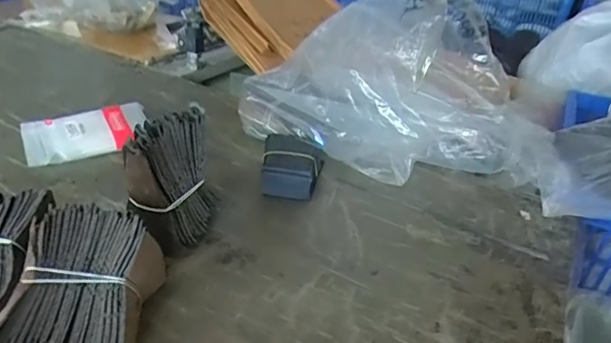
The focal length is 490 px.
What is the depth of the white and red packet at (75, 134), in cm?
71.2
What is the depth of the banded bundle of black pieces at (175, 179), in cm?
53.8
